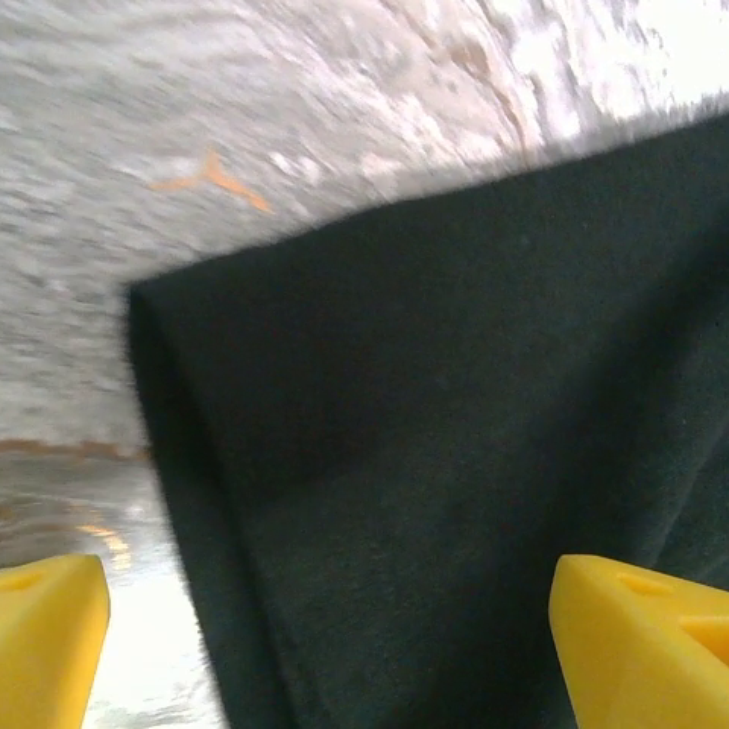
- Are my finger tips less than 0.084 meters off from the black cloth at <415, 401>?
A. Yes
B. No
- A
